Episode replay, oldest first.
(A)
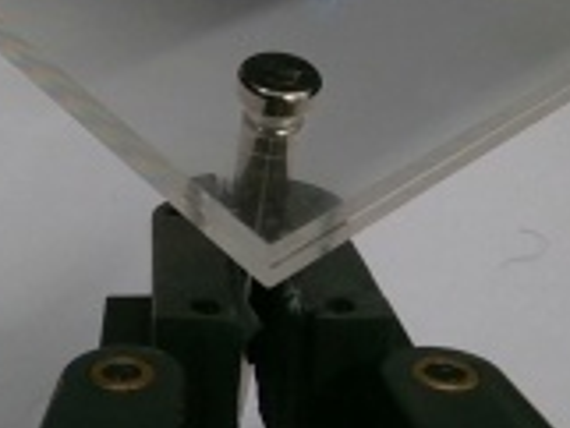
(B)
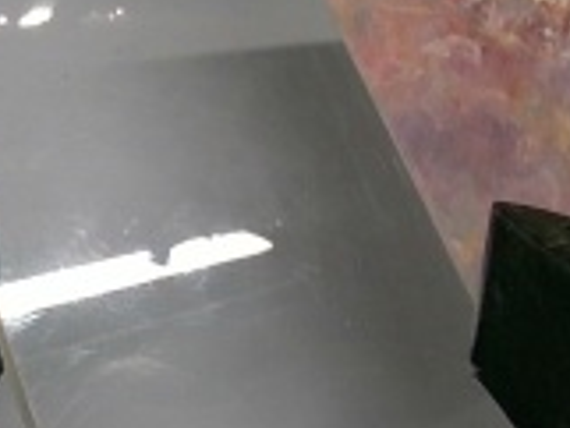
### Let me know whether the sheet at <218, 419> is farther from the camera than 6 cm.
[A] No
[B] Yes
[B] Yes

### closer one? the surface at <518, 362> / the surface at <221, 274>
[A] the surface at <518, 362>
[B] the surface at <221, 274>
[A] the surface at <518, 362>

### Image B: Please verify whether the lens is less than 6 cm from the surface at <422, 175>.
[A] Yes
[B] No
[B] No

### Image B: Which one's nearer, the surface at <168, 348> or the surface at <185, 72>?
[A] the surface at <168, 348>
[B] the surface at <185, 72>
[A] the surface at <168, 348>

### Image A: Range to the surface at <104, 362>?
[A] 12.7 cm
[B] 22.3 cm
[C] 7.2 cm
[C] 7.2 cm

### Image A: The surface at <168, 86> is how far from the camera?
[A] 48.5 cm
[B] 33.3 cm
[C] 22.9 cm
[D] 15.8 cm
[D] 15.8 cm

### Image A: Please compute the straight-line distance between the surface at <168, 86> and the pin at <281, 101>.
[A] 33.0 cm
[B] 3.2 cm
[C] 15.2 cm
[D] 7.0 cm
[D] 7.0 cm

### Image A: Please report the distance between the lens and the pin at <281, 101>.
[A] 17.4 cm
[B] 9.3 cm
[B] 9.3 cm

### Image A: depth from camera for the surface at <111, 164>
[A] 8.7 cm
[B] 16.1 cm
[B] 16.1 cm

